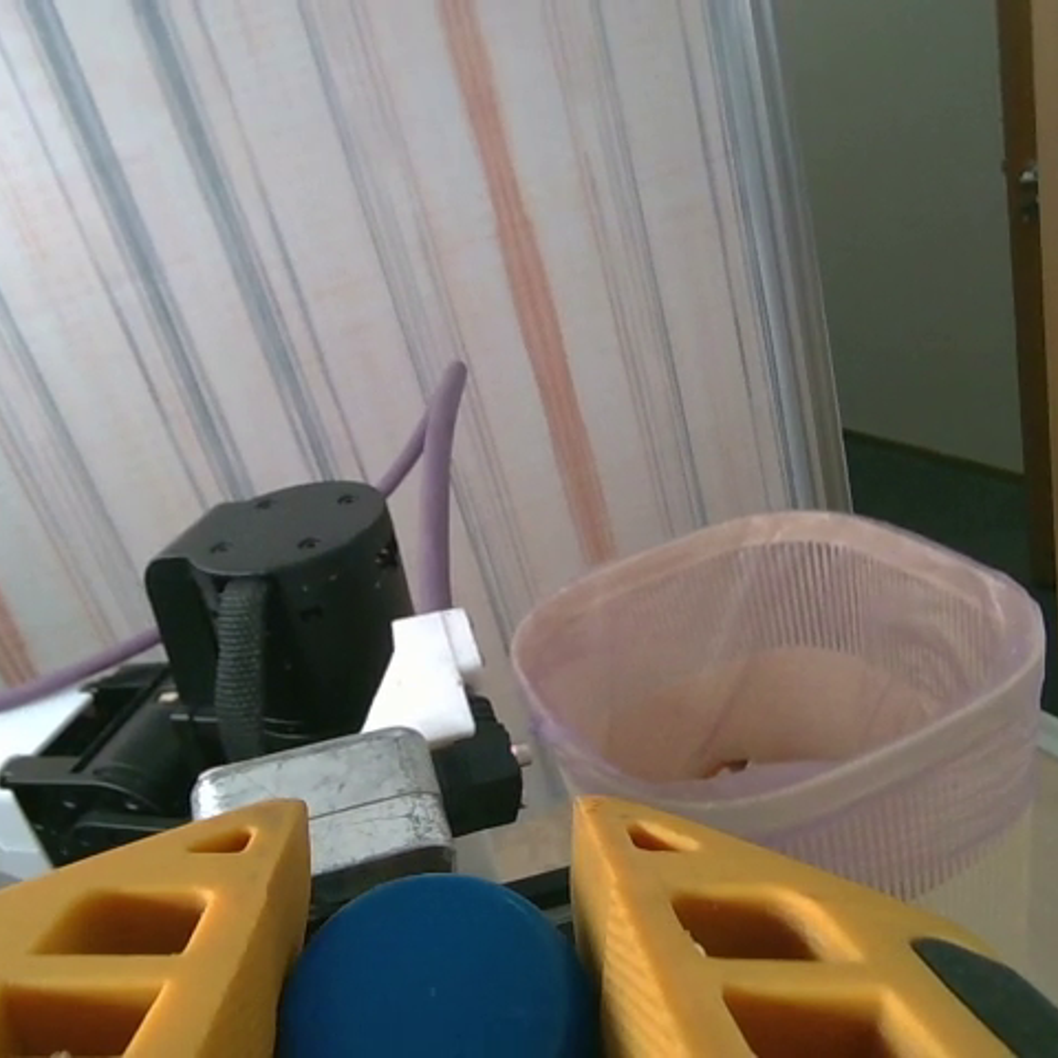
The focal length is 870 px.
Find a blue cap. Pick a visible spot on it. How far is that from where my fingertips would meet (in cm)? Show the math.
Where the fingertips would meet: pixel (444, 836), depth ≈ 9.4 cm
Blue cap: pixel (439, 964), depth ≈ 7.7 cm
Ahead = object depth - fingertip depth = 7.7 - 9.4 = -1.7 cm
Right of the fingertips ≈ -0.1 cm
Down from the fingertips ≈ 0.5 cm
Total distance = sqrt(ahead^2 + right^2 + down^2) = sqrt((-1.7)^2 + (-0.1)^2 + 0.5^2) = 1.8 cm
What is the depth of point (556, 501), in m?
0.83
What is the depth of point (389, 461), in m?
0.77
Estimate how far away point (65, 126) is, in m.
0.63
